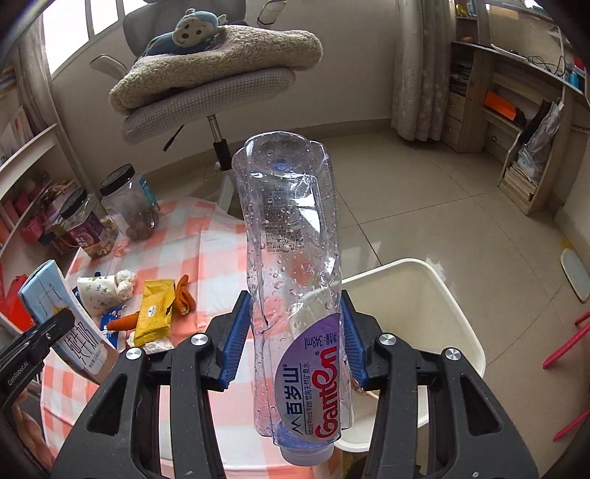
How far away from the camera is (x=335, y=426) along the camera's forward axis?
83 millimetres

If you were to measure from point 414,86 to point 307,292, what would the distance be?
126.8cm

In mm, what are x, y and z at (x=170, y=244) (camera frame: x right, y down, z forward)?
(-250, 8, 412)

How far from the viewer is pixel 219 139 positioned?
719mm

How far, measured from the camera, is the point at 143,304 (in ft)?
0.984

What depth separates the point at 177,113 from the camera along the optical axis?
38.9cm

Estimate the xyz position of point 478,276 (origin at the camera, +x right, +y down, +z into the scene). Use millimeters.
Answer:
(583, 112, 544)

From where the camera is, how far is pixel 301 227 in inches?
4.71

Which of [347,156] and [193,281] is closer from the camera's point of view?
[193,281]

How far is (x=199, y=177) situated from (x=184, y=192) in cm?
13.9

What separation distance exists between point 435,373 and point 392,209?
811mm

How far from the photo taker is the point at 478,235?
64.6 centimetres

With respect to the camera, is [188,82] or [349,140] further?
[349,140]

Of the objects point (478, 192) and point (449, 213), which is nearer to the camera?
point (449, 213)

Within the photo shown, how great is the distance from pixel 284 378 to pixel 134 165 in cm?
149.3

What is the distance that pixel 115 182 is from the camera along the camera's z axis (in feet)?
1.116

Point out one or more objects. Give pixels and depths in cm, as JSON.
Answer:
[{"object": "bottle", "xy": [295, 279], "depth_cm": 11.2}, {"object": "bin", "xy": [435, 316], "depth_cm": 29.3}]

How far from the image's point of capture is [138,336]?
9.71 inches
